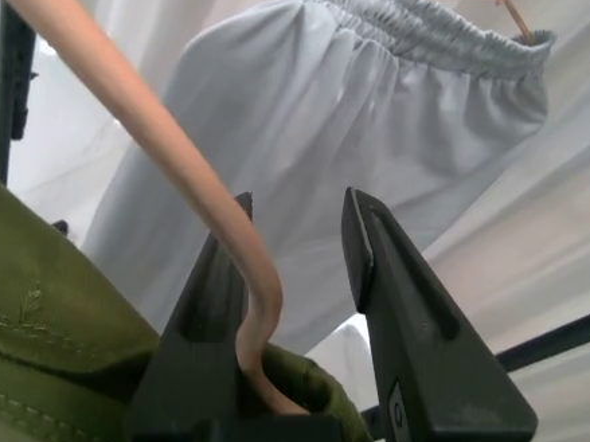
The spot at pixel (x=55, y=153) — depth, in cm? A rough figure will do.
The camera is 127 cm from the spot at pixel (x=55, y=153).
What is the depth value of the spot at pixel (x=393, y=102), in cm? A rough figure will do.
The depth is 37 cm.
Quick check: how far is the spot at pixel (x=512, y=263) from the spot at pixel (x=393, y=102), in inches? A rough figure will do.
approx 36 in
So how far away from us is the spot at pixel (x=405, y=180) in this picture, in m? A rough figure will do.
Maybe 0.46 m.
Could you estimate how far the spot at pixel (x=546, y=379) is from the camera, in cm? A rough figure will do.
Looks like 124 cm.
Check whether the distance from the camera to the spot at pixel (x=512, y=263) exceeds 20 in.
yes
